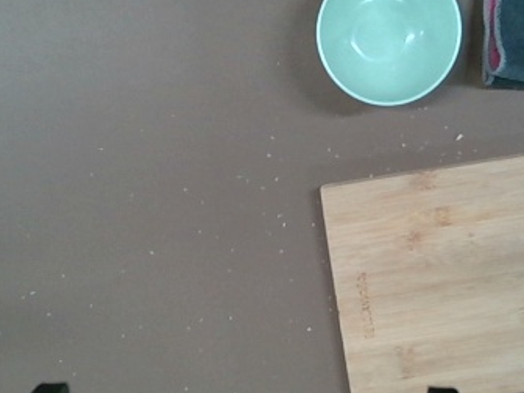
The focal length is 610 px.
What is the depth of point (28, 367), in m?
0.610
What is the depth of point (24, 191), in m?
0.578
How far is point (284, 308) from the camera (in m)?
0.599
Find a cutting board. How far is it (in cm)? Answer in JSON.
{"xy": [454, 279], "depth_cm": 57.8}
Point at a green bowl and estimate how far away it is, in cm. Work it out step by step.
Location: (389, 16)
Endpoints: (317, 31), (460, 31)
Apparent size = 460 − 317 = 143 px
Actual size ≈ 11.9 cm
Depth = focal length × actual size ÷ apparent size = 610 × 11.9 ÷ 143 = 50.8 cm
